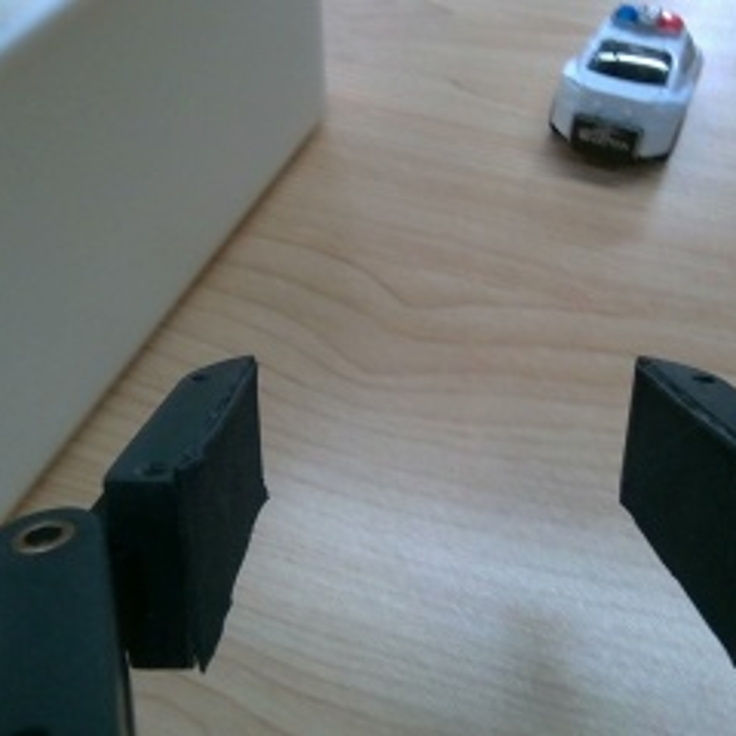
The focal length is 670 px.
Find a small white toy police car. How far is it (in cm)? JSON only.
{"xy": [627, 84], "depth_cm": 19.9}
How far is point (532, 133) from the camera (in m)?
0.233
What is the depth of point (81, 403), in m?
0.165
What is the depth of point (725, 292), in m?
0.187
